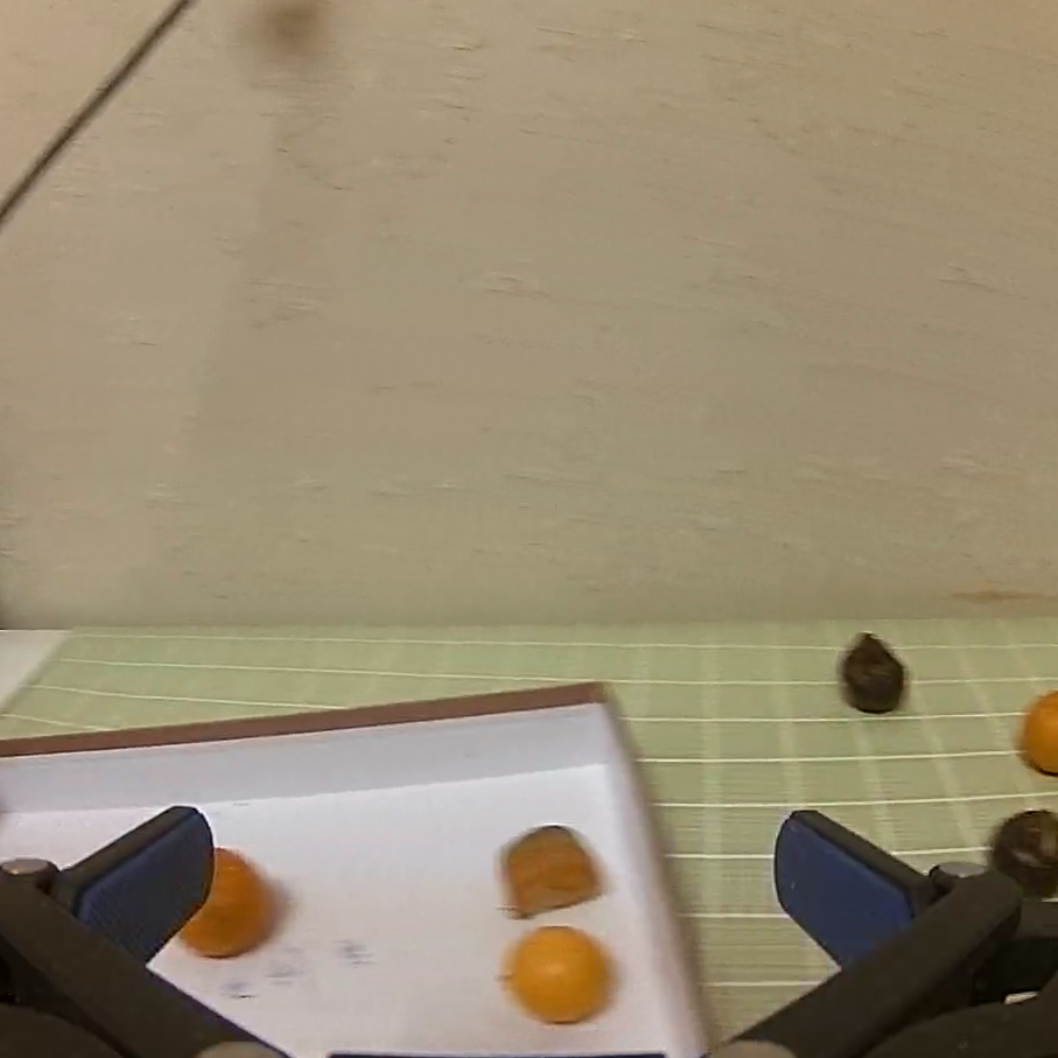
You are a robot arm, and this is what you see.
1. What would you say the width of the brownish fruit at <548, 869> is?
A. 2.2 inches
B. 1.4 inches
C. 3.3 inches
B.
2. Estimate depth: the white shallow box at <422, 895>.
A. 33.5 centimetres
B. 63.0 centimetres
A.
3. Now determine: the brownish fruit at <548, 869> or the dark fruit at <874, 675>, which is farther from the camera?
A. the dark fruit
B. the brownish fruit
A.
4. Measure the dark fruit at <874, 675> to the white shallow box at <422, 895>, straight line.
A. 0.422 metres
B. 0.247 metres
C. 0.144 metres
B.
